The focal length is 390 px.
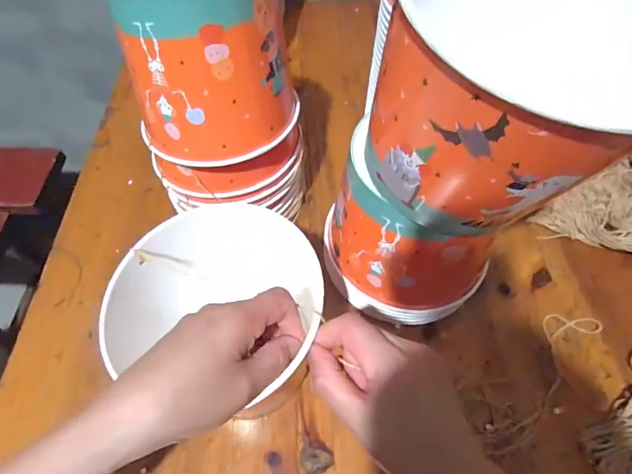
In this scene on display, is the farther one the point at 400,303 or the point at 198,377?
the point at 400,303

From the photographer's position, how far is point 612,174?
1.628 feet

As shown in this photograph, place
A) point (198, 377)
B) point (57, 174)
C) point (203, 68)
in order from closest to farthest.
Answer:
point (198, 377), point (203, 68), point (57, 174)

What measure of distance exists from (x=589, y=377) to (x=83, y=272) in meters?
0.55

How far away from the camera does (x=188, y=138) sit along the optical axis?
0.34 meters

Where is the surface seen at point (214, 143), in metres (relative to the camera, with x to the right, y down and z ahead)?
(-0.092, -0.083, 0.338)

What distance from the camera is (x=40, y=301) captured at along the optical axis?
418mm

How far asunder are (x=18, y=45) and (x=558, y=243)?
3.872 feet

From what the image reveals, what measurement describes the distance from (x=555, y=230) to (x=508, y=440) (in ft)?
0.77

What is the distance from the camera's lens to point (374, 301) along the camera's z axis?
0.40 m

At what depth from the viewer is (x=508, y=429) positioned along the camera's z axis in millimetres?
375

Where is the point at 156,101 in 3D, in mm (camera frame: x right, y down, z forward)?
(-136, -115, 318)

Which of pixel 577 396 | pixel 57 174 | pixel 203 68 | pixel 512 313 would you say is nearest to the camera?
pixel 203 68

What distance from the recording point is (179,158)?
1.162 ft

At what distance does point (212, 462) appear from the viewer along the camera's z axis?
355 millimetres

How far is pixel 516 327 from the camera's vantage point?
1.408 feet

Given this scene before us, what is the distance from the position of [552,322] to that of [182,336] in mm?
373

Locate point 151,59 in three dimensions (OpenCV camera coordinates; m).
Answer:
(-0.129, -0.137, 0.289)

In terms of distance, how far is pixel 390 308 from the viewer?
401mm

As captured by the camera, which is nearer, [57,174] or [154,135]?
[154,135]

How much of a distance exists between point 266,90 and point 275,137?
4.9cm

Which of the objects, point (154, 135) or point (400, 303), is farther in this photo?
point (400, 303)

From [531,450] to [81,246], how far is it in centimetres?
51.4
